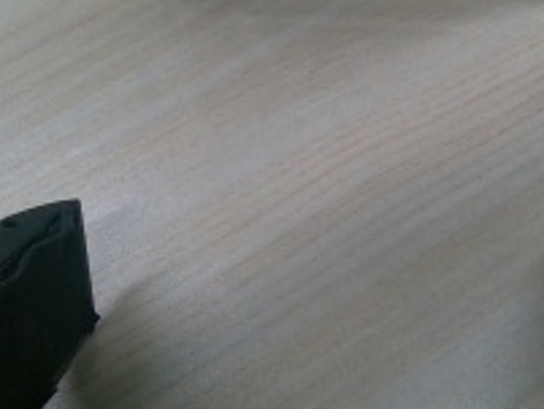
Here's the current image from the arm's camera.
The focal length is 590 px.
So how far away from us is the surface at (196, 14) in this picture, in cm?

13.5cm.

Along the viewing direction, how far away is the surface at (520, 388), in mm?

96mm.

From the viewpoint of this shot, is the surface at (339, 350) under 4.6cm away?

No.

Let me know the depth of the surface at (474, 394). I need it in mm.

96mm.

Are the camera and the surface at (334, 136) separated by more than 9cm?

Yes.

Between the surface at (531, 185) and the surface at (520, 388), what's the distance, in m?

0.038m.

